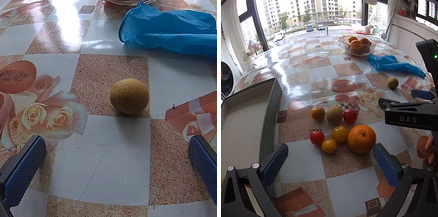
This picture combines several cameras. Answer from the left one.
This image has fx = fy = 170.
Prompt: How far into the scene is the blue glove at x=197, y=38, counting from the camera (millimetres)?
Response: 143 mm, roughly.

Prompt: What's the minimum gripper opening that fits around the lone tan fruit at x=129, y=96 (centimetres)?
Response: 2.7 cm wide.

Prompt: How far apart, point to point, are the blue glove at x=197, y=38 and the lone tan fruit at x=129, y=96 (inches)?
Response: Roughly 3.6 in in a straight line.

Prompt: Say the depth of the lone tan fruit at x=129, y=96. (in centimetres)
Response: Estimated at 11.2 cm.

